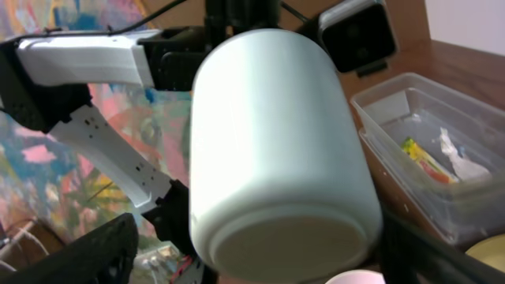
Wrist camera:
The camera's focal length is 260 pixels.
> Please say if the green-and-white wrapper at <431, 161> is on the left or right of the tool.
Right
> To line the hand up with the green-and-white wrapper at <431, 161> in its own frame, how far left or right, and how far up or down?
11.7 inches right / 5.3 inches down
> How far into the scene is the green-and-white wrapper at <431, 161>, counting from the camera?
Roughly 16.6 inches
